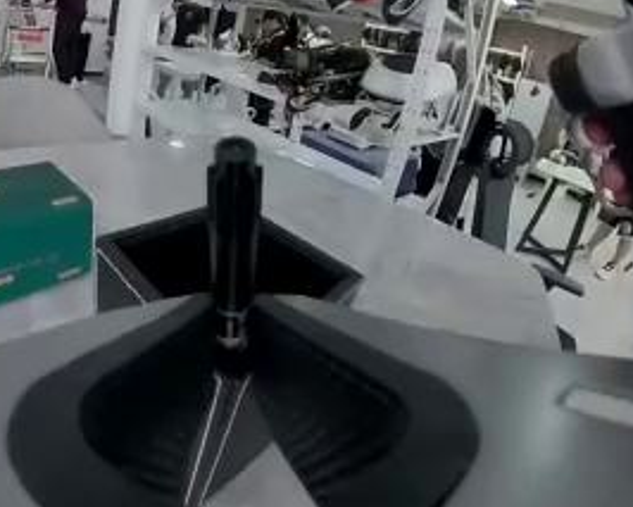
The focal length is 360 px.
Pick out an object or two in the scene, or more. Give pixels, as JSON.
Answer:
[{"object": "black marker", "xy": [229, 232]}]

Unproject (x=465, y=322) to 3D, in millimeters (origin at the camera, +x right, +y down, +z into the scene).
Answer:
(161, 80, 412)

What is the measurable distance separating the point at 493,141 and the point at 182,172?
104.0cm

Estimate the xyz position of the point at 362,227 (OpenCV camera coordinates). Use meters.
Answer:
(0.067, -0.036, 0.532)

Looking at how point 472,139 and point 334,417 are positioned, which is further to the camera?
point 472,139

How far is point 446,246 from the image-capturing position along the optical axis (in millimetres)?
547

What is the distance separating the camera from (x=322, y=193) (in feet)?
1.93

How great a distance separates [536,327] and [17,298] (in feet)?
1.73

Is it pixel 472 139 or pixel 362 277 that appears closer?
pixel 362 277

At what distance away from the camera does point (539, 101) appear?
4614 millimetres

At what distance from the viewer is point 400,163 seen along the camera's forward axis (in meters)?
1.16

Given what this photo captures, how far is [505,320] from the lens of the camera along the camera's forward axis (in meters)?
0.43

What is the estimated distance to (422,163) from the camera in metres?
1.77

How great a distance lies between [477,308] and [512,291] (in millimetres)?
87

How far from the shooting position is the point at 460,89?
1447mm

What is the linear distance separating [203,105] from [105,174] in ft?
7.98

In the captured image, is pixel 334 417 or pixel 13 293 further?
pixel 13 293

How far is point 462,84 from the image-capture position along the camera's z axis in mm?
1438
